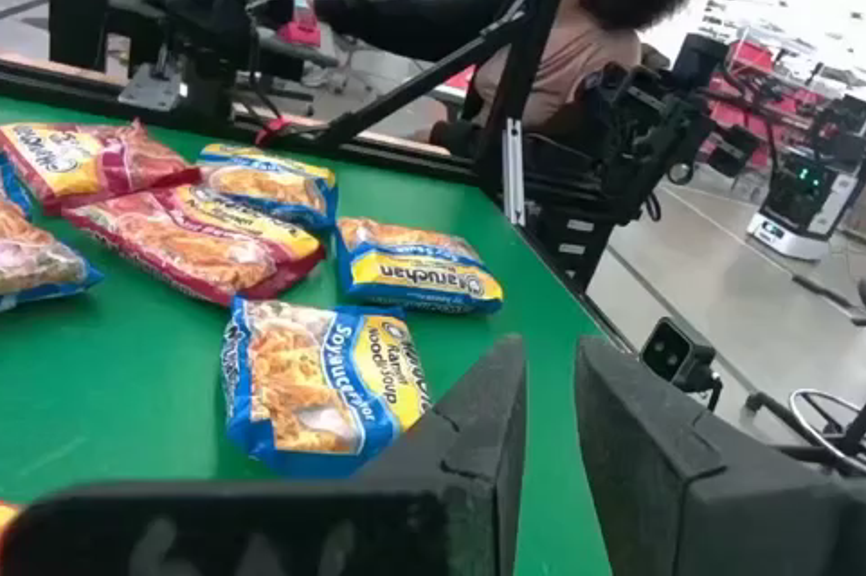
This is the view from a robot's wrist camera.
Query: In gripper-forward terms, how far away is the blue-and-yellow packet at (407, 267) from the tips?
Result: It's 34.2 centimeters.
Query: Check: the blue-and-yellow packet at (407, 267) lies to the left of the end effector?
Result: Yes.
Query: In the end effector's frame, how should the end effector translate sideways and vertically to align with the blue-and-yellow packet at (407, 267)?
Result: The gripper should go 8.4 centimeters left and 11.2 centimeters down.
